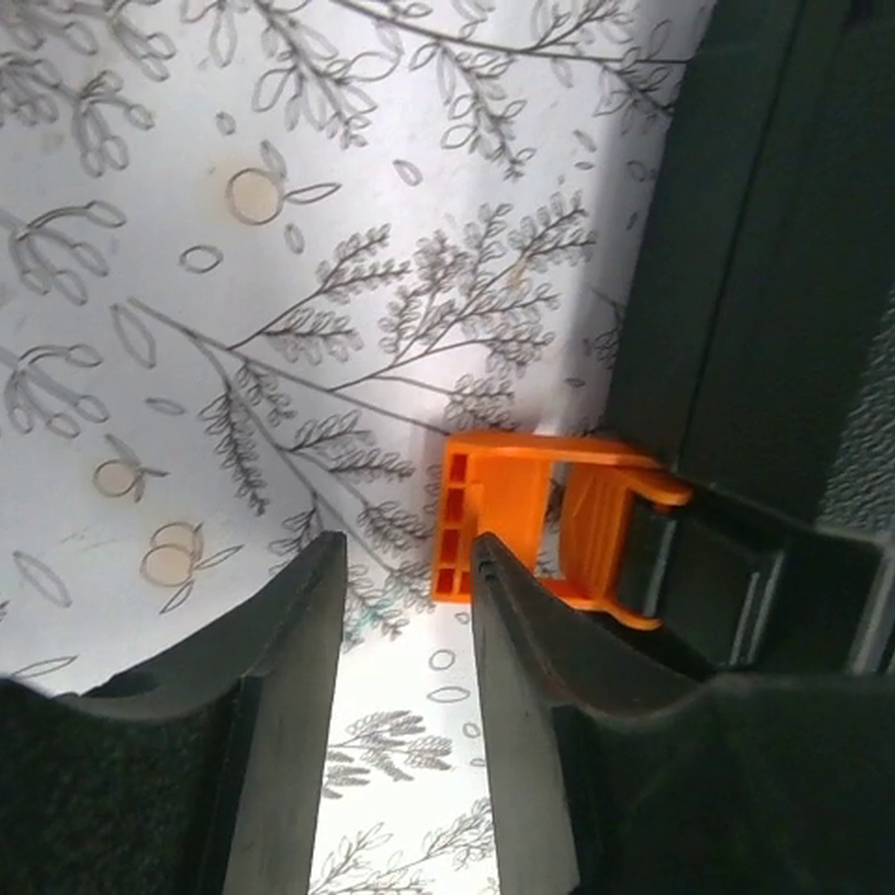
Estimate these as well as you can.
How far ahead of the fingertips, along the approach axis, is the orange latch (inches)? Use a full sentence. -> The fingertips would come level with the orange latch after a forward move of 0.6 inches.
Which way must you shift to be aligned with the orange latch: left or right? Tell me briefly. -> The orange latch is positioned to the gripper's right.
